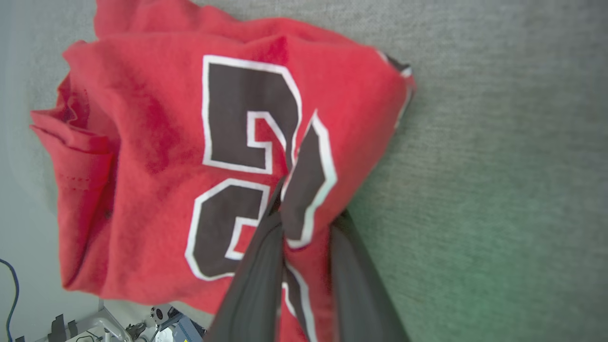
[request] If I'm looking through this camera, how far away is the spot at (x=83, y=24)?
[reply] 0.164 m
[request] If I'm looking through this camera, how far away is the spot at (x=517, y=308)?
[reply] 0.073 m
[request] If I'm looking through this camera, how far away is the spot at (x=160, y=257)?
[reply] 0.121 m
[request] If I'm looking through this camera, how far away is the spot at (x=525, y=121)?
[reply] 0.066 m
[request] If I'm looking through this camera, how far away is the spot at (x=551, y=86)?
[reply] 0.062 m
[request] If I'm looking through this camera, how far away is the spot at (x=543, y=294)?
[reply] 0.070 m
